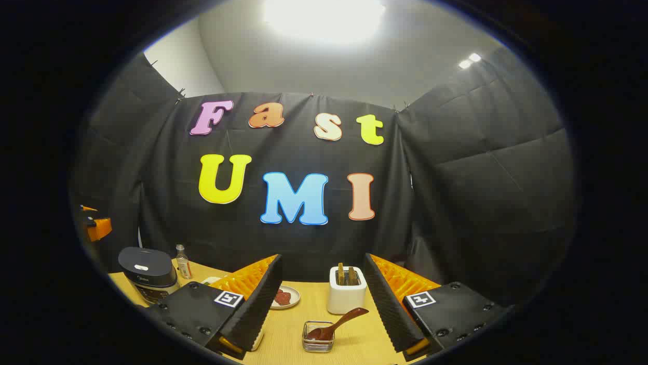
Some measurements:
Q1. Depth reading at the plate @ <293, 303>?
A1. approx. 0.454 m

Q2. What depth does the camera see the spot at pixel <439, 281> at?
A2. approx. 0.602 m

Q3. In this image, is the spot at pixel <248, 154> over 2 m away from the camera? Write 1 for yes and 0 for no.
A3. 0

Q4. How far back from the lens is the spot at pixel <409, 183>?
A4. approx. 1.022 m

